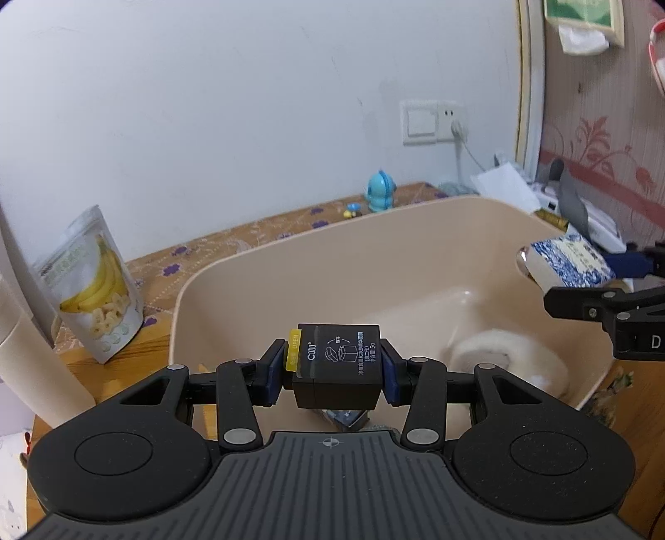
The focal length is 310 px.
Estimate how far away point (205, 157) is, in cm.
44.1
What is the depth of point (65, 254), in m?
0.236
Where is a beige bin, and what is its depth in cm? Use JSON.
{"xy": [430, 272], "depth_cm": 30.4}
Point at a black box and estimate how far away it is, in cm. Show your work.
Location: (340, 370)
Opposite edges: (297, 366), (382, 368)
Apparent span = sqrt((382 - 297)^2 + (368 - 366)^2) = 85 px
Actual span: about 3.3 cm
Depth = focal length * actual span / apparent span = 310 * 3.3 / 85 = 12.0 cm
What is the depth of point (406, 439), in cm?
6.1
